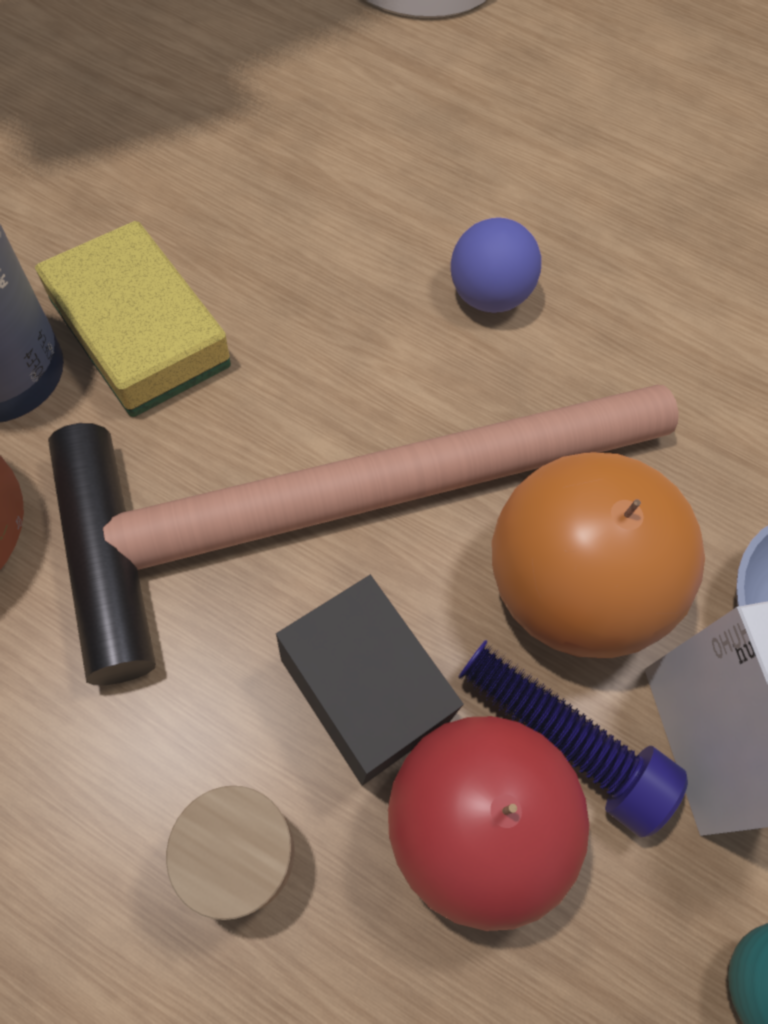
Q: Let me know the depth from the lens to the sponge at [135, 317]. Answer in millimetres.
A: 366mm.
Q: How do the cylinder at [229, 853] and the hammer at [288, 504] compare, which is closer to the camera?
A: The cylinder.
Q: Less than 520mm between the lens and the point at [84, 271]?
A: Yes.
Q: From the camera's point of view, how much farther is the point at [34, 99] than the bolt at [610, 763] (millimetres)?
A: 162mm.
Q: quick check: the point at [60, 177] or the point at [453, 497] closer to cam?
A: The point at [453, 497].
